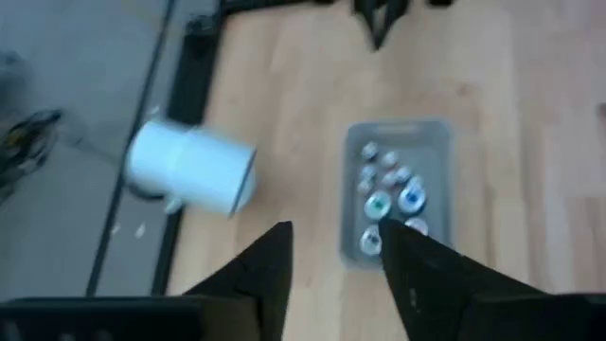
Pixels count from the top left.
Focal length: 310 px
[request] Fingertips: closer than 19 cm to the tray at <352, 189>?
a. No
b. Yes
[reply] a
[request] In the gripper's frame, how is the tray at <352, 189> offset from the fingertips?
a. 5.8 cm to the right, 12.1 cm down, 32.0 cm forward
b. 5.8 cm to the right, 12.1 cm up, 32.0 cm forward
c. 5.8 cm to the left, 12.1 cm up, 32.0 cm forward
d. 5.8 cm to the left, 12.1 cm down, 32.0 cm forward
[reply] a
